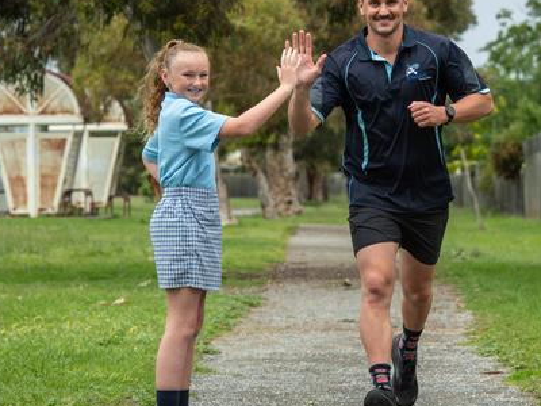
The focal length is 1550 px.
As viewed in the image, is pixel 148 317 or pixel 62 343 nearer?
pixel 62 343

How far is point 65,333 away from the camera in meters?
10.8

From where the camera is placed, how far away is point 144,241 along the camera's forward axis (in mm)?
27409

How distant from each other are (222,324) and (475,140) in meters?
36.5

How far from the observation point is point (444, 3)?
46124mm

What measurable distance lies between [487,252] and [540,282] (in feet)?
24.3

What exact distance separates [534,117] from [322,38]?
31.2m

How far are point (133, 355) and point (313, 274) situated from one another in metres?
9.33

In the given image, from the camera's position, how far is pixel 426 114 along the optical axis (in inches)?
269

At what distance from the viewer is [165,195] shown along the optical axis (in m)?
6.70

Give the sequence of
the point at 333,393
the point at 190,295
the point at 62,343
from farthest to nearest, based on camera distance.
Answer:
the point at 62,343
the point at 333,393
the point at 190,295

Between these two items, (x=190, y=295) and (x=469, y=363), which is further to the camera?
(x=469, y=363)

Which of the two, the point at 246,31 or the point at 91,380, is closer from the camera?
the point at 91,380

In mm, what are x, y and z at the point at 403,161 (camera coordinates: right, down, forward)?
(608, -189, 7087)

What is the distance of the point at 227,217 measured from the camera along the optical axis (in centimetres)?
3882

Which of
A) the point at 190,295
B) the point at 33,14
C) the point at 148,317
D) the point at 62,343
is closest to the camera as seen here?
the point at 190,295

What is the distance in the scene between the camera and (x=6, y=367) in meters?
8.87

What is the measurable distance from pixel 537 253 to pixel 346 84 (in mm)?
16133

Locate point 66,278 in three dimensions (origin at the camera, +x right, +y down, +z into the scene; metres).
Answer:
(-2.30, 0.85, 17.65)

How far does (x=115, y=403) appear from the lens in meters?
7.59

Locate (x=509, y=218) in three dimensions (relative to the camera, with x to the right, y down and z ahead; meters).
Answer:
(6.93, 0.45, 44.91)

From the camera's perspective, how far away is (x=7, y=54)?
18.5m

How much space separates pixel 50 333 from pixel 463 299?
4.85m
